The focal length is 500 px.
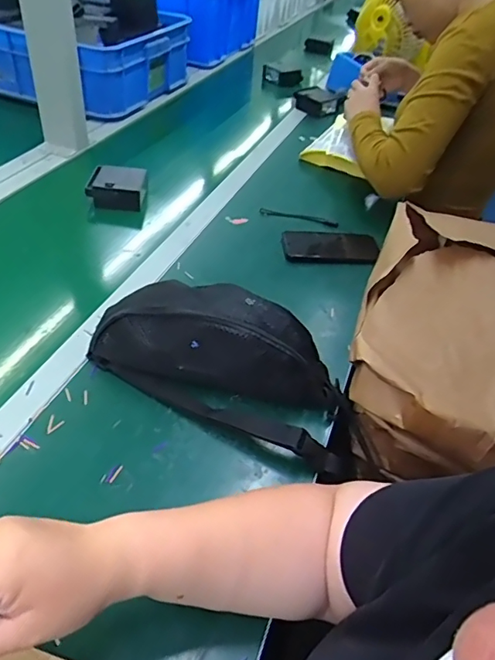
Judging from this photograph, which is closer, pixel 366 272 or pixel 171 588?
pixel 171 588

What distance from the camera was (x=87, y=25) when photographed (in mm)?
1100

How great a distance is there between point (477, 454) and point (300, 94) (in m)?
1.08

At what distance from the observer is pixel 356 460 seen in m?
0.61

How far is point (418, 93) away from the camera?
0.82m

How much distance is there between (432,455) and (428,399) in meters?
0.07

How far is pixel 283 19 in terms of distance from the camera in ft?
7.02

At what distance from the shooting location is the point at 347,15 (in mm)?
2324

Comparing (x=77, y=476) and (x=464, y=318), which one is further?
(x=464, y=318)

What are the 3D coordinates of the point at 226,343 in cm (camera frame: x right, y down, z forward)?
(-2.3, 1.5, 54.7)

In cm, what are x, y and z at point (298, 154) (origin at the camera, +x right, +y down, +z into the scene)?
(10.8, -37.2, 106.8)

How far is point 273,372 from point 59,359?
256mm

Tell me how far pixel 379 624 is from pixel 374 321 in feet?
1.02

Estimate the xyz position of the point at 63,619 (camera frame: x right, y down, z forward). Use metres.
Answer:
(-0.109, 0.171, 0.297)

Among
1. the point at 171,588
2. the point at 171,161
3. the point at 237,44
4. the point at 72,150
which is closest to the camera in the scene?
the point at 171,588

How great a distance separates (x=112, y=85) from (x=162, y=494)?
3.108 ft

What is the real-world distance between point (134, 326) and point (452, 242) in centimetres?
40.8

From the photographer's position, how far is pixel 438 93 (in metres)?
0.80

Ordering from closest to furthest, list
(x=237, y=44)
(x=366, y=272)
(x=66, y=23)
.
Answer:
(x=366, y=272) < (x=66, y=23) < (x=237, y=44)

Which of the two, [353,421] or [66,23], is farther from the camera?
[66,23]

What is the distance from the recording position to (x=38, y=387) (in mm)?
566

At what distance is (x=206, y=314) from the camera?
54.2 centimetres

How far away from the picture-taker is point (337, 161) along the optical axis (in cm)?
102.6
